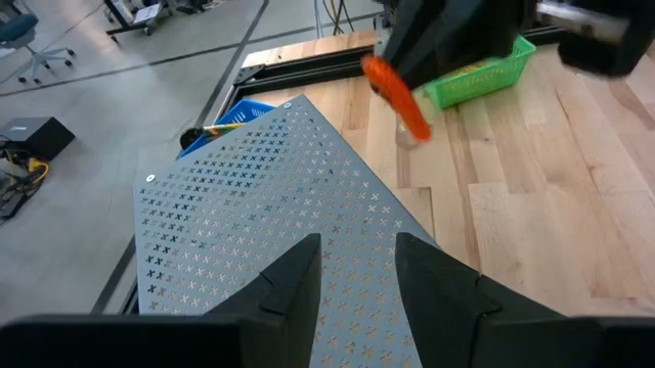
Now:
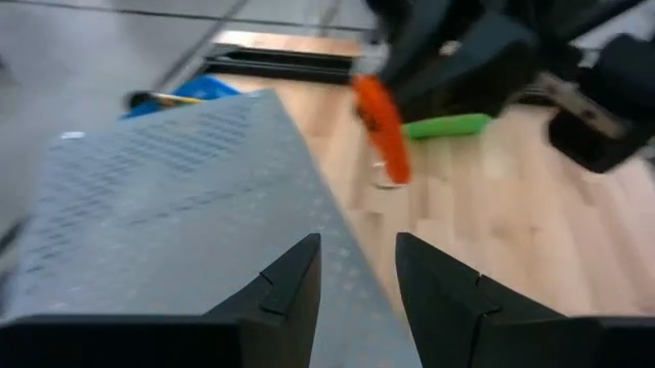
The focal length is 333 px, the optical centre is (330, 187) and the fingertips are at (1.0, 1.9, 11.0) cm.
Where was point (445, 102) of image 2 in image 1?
[451, 57]
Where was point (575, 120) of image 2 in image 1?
[580, 38]
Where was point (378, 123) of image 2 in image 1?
[388, 93]
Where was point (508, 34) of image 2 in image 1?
out of view
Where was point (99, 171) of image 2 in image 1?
[177, 202]
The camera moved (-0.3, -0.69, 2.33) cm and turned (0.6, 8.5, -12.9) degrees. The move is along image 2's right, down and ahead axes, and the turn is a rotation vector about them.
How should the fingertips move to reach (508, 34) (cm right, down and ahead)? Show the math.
In image 1: out of view, so can't triangulate
Depth by eye ≈ 14.4 cm
Right of the camera = (x - centre x) × depth / focal length = (508 - 330) × 14.4 / 333 = 7.7 cm
Down from the camera = (y - centre y) × depth / focal length = (34 - 187) × 14.4 / 333 = -6.6 cm
Offset = (right, down, depth) - fingertips = (7.7, -6.6, 14.4) - (1.0, 1.9, 11.0) = (6.7, -8.5, 3.4) cm
Between the fingers? no
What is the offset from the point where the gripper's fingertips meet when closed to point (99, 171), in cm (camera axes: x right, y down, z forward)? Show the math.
In image 1: (177, 202)
Lens distortion: small, but the shift is too small to rely on once the turn is undone
Depth by eye ≈ 25.5 cm
Right of the camera ≈ -17.9 cm
Down from the camera ≈ -1.3 cm
Offset = (right, down, depth) - fingertips = (-17.9, -1.3, 25.5) - (1.0, 1.9, 11.0) = (-18.9, -3.2, 14.5) cm
Between the fingers? no
